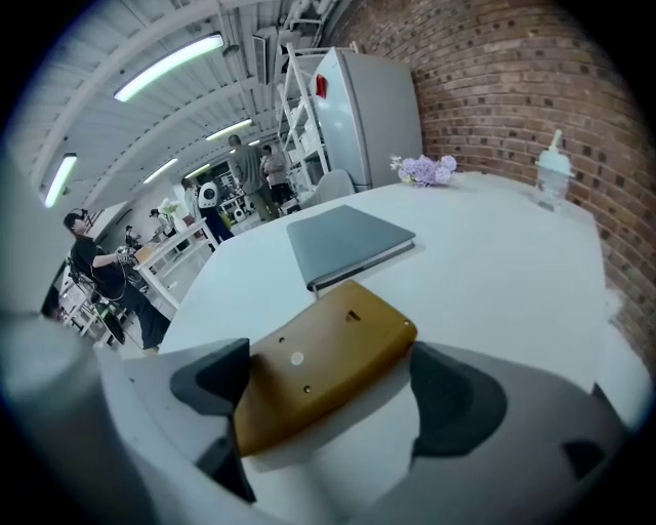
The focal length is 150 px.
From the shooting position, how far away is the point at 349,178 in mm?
938

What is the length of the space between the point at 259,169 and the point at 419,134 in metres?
2.221

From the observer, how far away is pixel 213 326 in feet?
0.558

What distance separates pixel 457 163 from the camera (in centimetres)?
72.7

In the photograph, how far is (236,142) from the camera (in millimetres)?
1754

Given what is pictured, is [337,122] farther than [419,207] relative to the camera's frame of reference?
Yes

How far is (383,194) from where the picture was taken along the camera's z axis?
0.417 m

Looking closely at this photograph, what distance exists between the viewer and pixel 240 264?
0.289 m

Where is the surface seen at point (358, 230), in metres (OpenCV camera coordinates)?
(0.047, -0.056, 0.233)

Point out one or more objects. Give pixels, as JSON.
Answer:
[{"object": "calculator", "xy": [320, 367]}, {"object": "white counter", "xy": [492, 267]}]

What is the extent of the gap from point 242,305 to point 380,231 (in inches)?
8.65

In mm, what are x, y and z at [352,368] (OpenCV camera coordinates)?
(13, 57, 76)

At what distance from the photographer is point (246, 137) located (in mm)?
4281

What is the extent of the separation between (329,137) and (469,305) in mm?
1324

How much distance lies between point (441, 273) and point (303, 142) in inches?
84.68

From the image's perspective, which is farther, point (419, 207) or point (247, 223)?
point (247, 223)

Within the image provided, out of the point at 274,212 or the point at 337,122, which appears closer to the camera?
the point at 337,122

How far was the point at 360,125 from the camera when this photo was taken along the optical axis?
678mm
